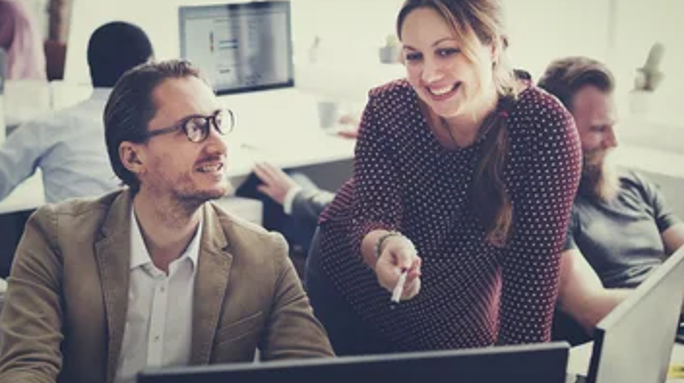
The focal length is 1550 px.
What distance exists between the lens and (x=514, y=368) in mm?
1817

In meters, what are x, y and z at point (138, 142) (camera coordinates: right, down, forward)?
(-0.35, -0.08, 2.64)

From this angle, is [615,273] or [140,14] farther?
[140,14]

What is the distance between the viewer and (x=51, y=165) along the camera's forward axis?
4245mm

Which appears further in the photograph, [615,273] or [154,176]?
[615,273]

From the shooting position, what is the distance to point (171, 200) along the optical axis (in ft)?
8.56

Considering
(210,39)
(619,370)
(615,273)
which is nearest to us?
(619,370)

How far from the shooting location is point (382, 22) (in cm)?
625

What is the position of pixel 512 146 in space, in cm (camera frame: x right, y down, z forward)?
(33, -9, 300)

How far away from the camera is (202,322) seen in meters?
2.59

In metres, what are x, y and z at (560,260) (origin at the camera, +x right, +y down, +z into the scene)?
(0.43, 0.14, 3.08)

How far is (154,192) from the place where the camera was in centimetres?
263

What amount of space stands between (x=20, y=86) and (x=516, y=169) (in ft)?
8.98

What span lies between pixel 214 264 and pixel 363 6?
3846mm

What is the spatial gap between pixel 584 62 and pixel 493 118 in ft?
2.13

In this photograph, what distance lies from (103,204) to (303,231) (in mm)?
2516

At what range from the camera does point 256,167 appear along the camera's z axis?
491 cm

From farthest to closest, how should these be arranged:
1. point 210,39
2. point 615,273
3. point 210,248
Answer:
point 210,39 → point 615,273 → point 210,248

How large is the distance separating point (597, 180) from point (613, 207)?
0.40ft

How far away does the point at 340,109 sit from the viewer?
5709mm

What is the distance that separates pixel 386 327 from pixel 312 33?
138 inches

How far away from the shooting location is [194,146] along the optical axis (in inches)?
103

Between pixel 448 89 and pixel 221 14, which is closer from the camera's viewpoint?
pixel 448 89
